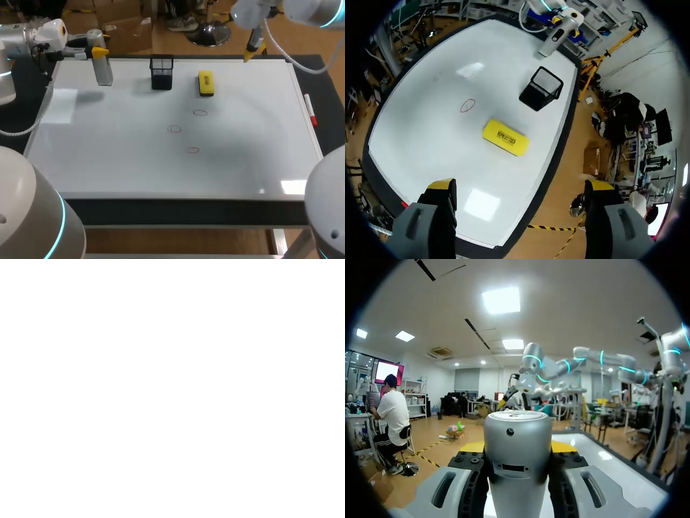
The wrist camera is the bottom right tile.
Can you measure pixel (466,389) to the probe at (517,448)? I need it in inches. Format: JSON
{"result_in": 230.7}
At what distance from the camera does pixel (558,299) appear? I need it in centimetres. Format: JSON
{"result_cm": 138.7}
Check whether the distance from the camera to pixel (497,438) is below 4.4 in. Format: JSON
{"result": true}
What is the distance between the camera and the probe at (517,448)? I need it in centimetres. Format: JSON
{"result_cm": 6.7}
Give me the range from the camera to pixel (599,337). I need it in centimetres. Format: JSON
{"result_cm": 227.0}
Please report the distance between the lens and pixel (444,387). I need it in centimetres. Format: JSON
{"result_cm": 481.8}
